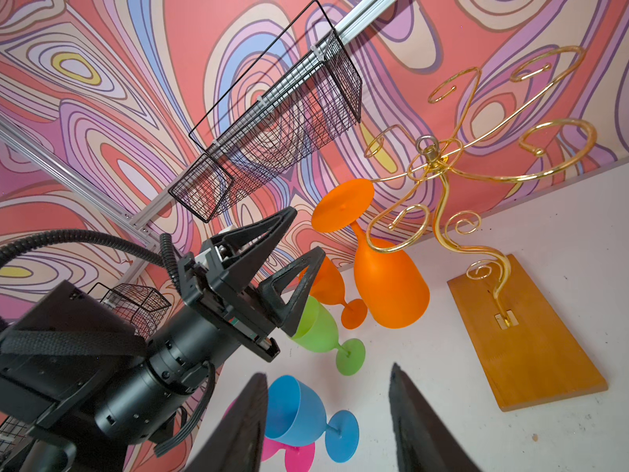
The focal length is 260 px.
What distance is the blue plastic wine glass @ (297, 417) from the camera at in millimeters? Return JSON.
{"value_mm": 369}

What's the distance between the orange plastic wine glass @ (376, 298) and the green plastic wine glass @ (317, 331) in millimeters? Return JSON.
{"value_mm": 183}

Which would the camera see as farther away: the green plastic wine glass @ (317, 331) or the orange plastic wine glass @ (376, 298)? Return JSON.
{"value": "green plastic wine glass"}

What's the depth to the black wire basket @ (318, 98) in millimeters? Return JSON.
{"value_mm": 534}

